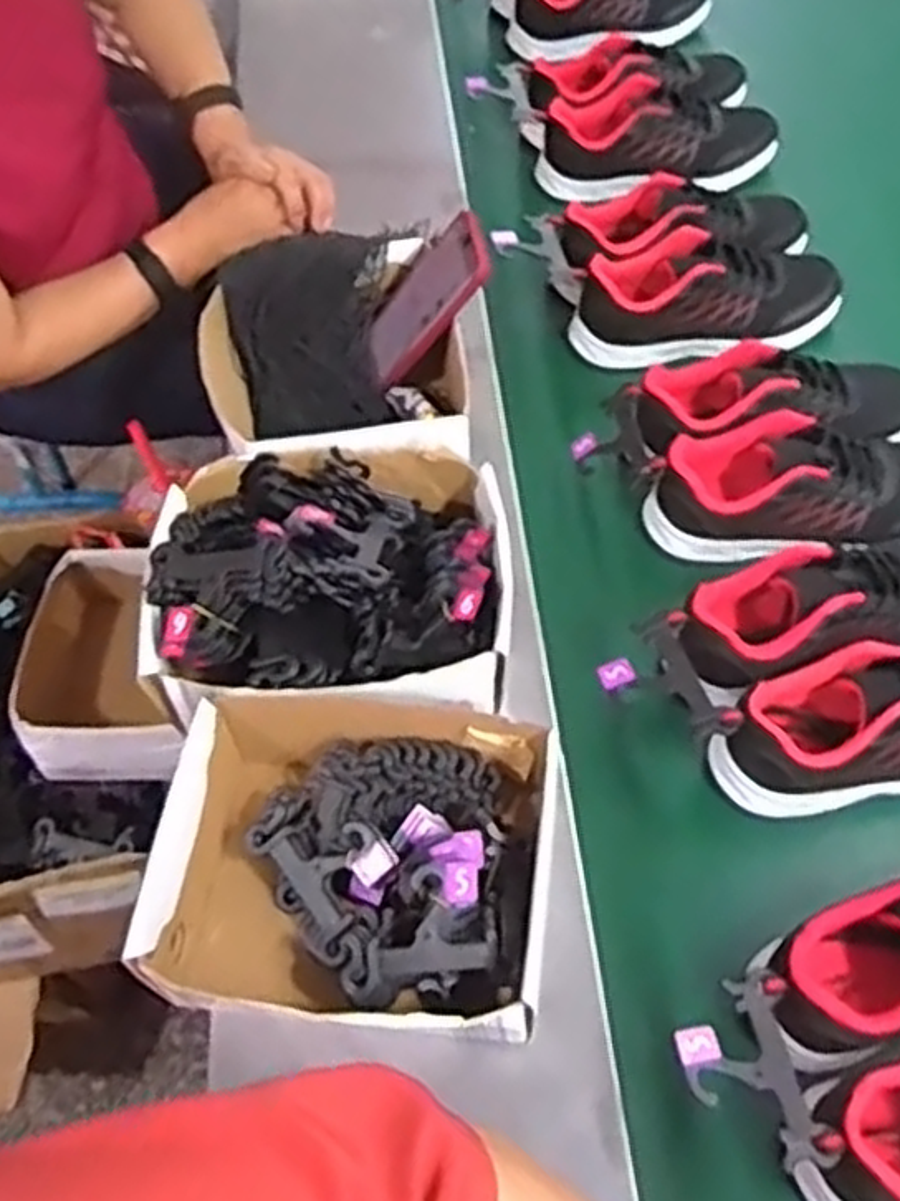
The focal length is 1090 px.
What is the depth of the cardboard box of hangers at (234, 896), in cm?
67.7
